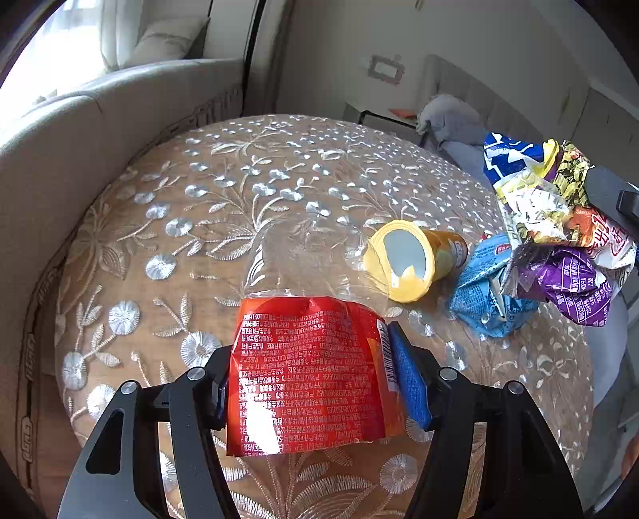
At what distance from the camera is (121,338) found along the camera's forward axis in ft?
0.344

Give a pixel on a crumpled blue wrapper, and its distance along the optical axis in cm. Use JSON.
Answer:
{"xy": [483, 288], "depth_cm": 15.2}

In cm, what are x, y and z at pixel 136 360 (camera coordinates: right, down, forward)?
(-10.2, 5.2, 10.1)

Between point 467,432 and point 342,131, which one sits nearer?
point 467,432

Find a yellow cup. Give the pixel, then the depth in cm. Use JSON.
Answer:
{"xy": [411, 260], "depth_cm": 15.3}

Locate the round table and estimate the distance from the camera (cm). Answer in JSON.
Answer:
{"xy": [140, 224], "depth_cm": 16.5}

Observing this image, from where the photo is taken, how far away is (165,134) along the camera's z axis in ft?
1.053

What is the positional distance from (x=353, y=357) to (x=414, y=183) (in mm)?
334

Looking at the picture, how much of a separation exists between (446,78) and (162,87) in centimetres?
195.2

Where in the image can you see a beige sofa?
(80, 132)

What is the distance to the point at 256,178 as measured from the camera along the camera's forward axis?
0.244m

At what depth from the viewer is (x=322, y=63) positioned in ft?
4.138

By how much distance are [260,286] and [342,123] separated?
0.492m

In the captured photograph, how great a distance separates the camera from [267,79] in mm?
993

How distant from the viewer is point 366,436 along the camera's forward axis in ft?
0.205

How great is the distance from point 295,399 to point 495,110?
2.557m

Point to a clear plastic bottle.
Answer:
[308, 359]

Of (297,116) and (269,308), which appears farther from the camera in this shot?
(297,116)

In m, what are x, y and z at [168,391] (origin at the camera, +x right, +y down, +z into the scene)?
(-0.052, 0.043, 0.065)

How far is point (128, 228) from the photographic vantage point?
159 millimetres

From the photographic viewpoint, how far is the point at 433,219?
0.907 feet

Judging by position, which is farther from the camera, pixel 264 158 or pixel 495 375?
pixel 264 158
